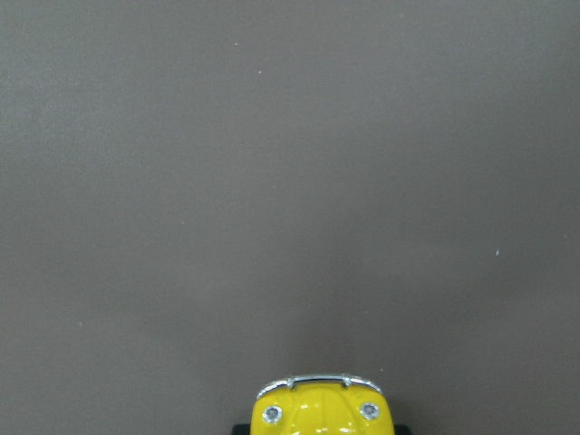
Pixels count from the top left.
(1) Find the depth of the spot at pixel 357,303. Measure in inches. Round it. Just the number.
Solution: 7
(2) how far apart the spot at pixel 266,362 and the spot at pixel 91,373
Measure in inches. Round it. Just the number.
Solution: 3
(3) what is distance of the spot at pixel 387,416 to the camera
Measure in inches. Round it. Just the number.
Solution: 5
